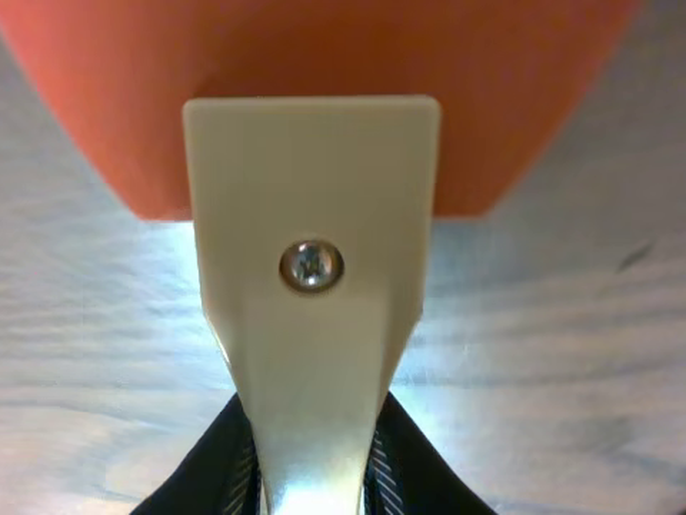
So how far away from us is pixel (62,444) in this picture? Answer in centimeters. roughly 14.9 cm
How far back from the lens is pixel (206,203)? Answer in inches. roughly 2.3 in
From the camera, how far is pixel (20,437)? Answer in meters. roughly 0.148 m
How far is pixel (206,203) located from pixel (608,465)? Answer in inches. roughly 5.6 in
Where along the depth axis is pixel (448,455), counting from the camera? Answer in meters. roughly 0.142 m
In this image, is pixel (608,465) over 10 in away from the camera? no
